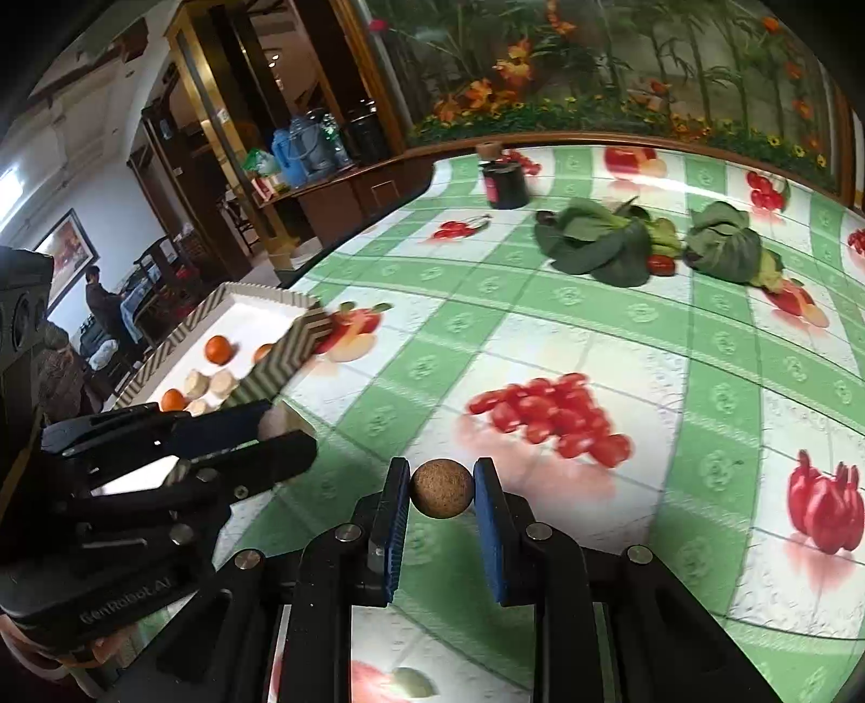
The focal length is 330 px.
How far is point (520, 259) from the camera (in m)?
0.29
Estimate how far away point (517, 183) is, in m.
0.36
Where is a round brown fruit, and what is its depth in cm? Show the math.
Location: (443, 484)
Edge pixels: (441, 458), (441, 518)
Size in the image = 518 − 458 = 60 px
Real size ≈ 2.1 cm
Distance from the camera = focal length × real size / size in the image = 330 × 2.1 / 60 = 11.6 cm
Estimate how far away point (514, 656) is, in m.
0.10
